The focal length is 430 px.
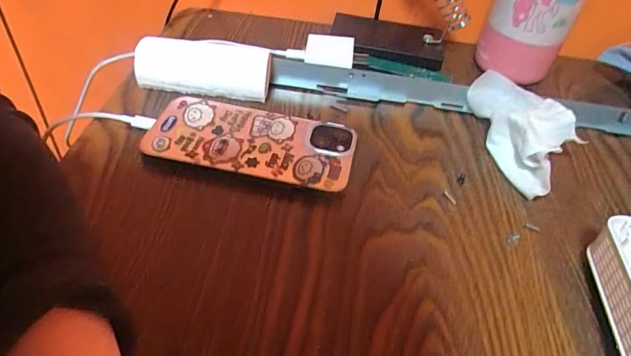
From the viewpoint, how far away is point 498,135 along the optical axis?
323mm

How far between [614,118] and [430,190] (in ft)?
0.633

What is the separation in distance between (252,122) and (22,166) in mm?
145

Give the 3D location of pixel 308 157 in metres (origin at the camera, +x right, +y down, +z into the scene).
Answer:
(-0.005, -0.014, 0.296)

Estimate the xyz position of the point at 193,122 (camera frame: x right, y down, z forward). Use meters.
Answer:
(-0.089, -0.040, 0.312)

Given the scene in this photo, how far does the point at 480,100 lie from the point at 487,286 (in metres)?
0.169

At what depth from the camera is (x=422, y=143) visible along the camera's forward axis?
1.092ft

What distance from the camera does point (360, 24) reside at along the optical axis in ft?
1.464

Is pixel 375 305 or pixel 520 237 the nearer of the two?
pixel 375 305

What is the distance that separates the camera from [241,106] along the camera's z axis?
1.095ft

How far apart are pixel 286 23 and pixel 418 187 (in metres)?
0.255

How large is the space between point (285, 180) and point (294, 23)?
23.6 centimetres

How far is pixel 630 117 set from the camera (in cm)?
35.8

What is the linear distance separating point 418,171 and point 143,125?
0.203m

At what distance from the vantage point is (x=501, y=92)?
0.346m

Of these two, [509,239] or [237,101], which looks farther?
[237,101]

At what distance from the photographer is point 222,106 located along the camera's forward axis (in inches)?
13.05

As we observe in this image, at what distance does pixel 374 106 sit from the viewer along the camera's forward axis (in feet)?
1.191

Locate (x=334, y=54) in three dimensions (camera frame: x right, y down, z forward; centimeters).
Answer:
(1.6, -10.4, 36.3)

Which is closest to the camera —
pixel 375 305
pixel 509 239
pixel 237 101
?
pixel 375 305

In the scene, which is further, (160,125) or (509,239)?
(160,125)

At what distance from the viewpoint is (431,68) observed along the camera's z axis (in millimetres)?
395

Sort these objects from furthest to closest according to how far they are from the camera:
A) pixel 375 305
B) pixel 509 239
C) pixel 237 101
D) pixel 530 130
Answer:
1. pixel 237 101
2. pixel 530 130
3. pixel 509 239
4. pixel 375 305
